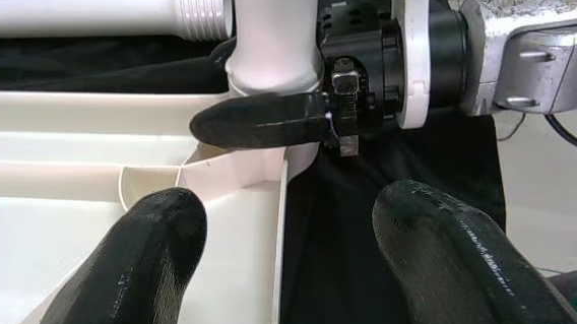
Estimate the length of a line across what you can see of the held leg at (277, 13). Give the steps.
Real span ≈ 3.8 cm
Edges: (236, 13), (317, 13)
Span in pixels = 317 − 236 = 81 px
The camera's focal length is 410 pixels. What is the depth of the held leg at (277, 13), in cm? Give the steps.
Depth = focal length × real span / span in pixels = 410 × 3.8 / 81 = 19.2 cm
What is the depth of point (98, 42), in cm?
33.6
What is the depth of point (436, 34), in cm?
19.0
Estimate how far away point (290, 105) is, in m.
0.19
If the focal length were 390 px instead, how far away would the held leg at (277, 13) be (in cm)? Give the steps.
Depth = focal length × real span / span in pixels = 390 × 3.8 / 81 = 18.3 cm
